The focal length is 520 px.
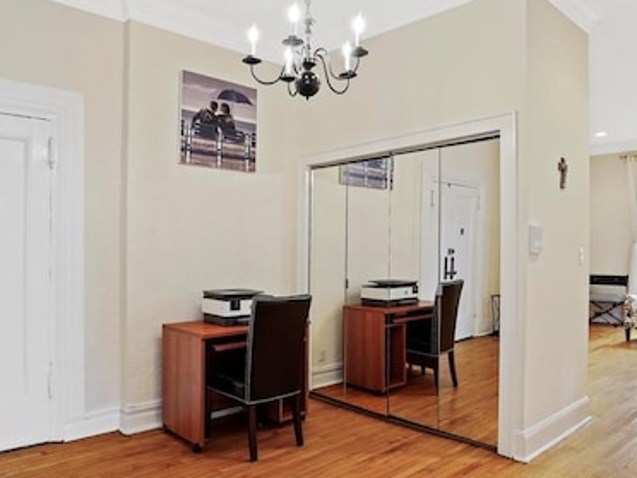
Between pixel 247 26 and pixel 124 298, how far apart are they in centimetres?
227

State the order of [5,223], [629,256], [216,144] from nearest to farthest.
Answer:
1. [5,223]
2. [216,144]
3. [629,256]

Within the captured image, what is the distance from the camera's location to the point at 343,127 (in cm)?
433

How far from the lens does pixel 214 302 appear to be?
3.68 meters

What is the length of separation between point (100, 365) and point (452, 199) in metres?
2.69

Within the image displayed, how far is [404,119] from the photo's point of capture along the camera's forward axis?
3850 millimetres

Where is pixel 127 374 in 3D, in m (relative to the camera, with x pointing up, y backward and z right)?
(-0.95, -3.61, -1.34)

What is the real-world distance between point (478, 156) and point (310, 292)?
187 cm

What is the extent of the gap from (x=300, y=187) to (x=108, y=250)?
177cm

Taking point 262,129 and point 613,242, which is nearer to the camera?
point 262,129

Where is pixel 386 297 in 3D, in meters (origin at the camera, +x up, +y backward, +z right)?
(-0.46, -4.18, 0.53)

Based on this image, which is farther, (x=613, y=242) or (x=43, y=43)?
(x=613, y=242)

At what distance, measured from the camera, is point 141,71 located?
368 cm

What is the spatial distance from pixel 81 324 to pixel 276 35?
8.78ft

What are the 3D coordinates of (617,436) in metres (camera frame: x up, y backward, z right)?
(-1.37, -3.72, 2.07)

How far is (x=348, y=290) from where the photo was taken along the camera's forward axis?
4516 millimetres

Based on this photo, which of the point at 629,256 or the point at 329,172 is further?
the point at 629,256

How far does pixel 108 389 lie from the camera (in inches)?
142

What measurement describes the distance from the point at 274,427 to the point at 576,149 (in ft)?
9.67

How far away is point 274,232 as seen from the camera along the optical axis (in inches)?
177

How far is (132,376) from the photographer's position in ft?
11.9

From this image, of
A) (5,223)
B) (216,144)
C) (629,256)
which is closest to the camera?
(5,223)

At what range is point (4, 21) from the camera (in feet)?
10.4
